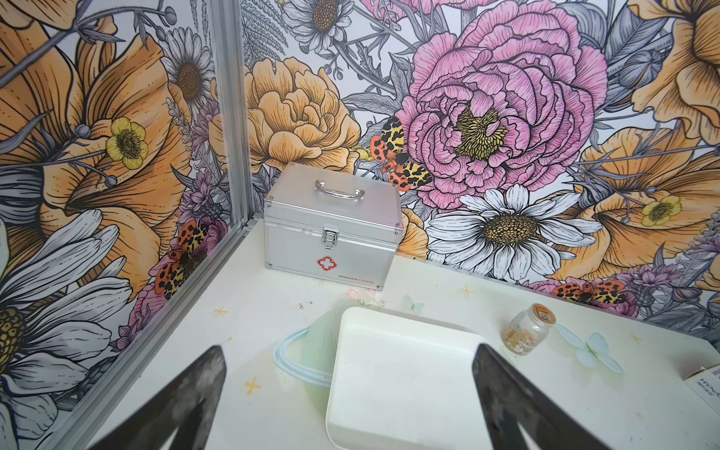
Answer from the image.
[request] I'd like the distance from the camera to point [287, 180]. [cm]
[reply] ~50.2 cm
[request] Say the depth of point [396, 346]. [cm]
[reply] ~44.7 cm
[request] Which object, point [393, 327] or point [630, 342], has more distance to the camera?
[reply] point [630, 342]
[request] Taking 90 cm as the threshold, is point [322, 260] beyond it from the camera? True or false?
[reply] false
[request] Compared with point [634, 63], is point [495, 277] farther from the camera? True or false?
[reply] true
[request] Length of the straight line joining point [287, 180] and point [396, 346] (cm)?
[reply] ~35.7 cm
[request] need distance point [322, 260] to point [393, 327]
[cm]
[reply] ~17.7 cm
